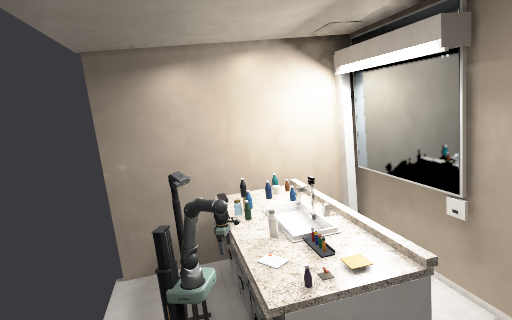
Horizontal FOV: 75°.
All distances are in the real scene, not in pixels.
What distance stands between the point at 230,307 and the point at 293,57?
2.971m

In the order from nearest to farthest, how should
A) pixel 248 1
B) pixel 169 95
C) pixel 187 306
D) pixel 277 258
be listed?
pixel 277 258 < pixel 248 1 < pixel 187 306 < pixel 169 95

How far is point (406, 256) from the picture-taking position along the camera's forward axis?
207.1cm

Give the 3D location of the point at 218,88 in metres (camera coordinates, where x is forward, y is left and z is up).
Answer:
(3.983, 0.451, 0.860)

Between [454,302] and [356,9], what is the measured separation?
2809 mm

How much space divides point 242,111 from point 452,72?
2.253 m

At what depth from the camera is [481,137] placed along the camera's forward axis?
2645 millimetres

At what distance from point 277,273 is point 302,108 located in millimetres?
2662

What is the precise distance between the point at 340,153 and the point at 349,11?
1921mm

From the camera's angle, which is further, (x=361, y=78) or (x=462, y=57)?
(x=361, y=78)

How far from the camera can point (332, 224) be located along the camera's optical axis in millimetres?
2590

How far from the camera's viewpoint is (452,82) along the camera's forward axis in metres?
2.729

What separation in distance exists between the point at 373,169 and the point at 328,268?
230.2 centimetres

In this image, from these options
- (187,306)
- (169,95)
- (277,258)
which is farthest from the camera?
(169,95)

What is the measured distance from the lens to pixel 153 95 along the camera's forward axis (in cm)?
381.6

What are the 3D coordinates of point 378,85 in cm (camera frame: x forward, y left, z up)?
(369.6, -136.7, 83.1)

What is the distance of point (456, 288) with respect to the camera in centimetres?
313.7

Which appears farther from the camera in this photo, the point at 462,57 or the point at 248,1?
the point at 462,57

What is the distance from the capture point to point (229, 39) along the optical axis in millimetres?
3788

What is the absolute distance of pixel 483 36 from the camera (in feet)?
8.212

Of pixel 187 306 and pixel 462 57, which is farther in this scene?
pixel 187 306

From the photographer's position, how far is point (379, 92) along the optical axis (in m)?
3.697

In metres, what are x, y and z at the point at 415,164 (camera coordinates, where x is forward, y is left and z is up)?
(3.302, -1.590, -0.045)
